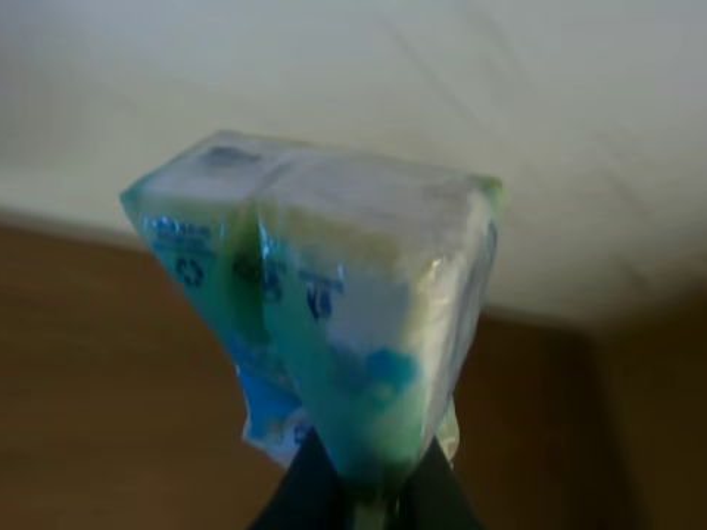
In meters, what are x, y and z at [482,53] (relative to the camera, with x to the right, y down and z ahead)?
(0.053, -0.087, 0.193)

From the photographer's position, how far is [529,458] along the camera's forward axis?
1.538 ft

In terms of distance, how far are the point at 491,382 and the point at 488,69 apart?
0.347 meters

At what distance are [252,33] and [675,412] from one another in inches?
25.16

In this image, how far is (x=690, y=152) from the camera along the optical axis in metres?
0.281

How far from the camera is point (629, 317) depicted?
0.628 metres

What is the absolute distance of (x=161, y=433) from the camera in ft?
0.810

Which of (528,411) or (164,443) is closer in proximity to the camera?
(164,443)

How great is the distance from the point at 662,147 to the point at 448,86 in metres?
0.155

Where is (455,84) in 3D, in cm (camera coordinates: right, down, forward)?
(4.5, -7.9, 20.8)

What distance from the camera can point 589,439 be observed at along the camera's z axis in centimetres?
57.6

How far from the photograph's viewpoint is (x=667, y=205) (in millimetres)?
341

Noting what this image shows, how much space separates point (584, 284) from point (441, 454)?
0.468m

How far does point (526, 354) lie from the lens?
54.7 centimetres

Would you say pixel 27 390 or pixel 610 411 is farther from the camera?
pixel 610 411

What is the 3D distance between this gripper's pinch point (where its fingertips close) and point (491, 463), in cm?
37.9

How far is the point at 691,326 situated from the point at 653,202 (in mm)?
347

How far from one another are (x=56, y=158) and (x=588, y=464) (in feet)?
1.959

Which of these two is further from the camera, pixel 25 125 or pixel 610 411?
pixel 610 411

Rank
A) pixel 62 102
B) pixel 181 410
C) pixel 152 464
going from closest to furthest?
pixel 62 102 < pixel 152 464 < pixel 181 410

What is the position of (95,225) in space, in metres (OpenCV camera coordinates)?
(-0.141, -0.021, 0.264)

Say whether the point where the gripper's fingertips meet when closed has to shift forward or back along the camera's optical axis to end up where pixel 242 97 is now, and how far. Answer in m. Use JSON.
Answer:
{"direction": "forward", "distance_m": 0.103}

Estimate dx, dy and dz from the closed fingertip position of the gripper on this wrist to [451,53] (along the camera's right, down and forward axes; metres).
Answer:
(0.037, -0.120, 0.096)

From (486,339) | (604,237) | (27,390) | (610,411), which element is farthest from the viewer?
(610,411)

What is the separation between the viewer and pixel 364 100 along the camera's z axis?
0.209m

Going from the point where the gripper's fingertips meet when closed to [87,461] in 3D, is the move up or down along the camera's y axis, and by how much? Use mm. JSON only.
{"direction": "down", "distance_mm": 55}

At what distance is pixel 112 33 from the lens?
6.42 inches
